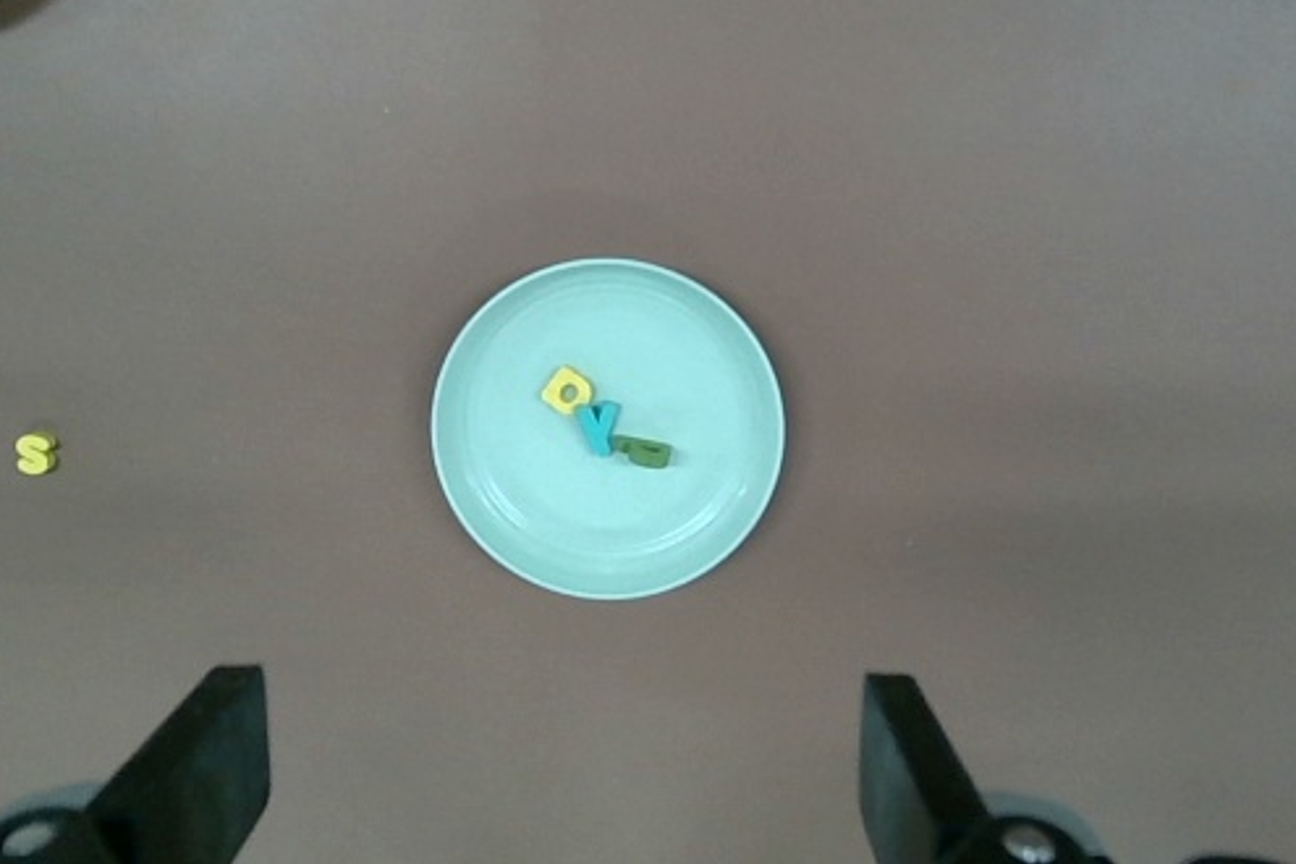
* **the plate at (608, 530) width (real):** 19.9 centimeters
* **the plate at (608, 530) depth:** 60.3 centimeters
